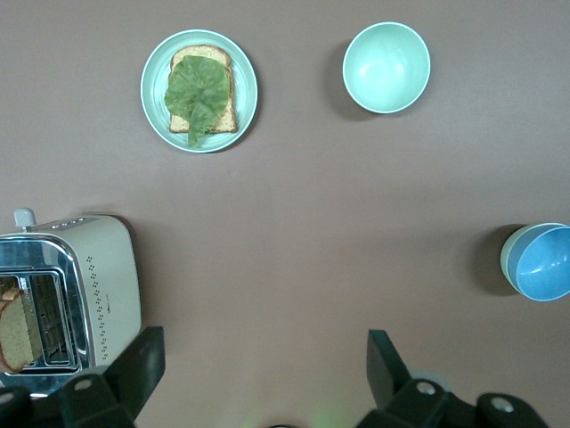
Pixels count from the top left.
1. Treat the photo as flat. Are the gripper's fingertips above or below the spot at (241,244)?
below
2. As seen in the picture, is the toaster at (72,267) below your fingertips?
no
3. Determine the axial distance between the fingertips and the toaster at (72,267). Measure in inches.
12.2
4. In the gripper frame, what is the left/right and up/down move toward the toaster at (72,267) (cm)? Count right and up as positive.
[-29.0, -3.4]
